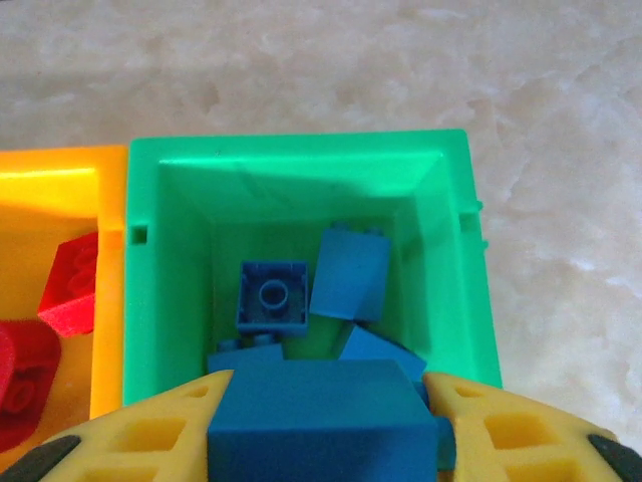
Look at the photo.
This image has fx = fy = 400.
3D distance between the blue brick @ (316,412) and pixel (581,237) - 8.5 in.
3D distance between pixel (598,413) and pixel (248,294) - 7.4 in.
3D distance between pixel (99,249) and pixel (90,322) - 2.4 in.
3D distance between pixel (333,294) and pixel (577,101) - 7.5 in.
